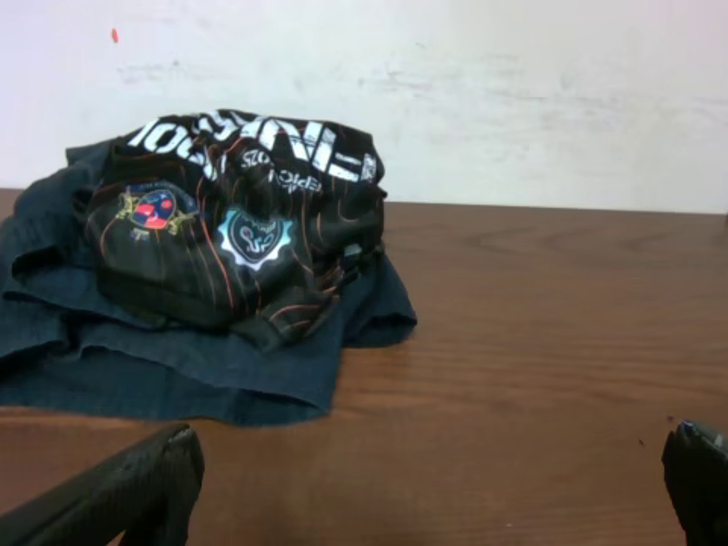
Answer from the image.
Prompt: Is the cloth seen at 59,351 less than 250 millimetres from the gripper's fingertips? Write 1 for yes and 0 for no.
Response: 0

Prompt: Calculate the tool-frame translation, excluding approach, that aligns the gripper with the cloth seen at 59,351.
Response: 234 millimetres to the left and 104 millimetres down

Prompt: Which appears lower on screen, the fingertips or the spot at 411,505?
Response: the spot at 411,505

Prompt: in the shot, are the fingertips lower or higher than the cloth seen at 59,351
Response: lower

